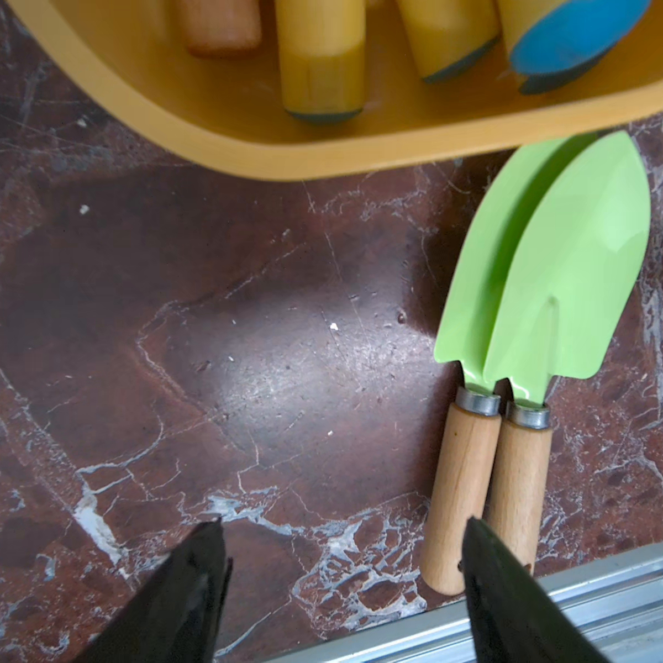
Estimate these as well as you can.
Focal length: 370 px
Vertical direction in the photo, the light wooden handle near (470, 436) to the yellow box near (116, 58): up.
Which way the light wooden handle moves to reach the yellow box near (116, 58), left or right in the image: left.
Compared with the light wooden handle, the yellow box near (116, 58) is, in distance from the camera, closer.
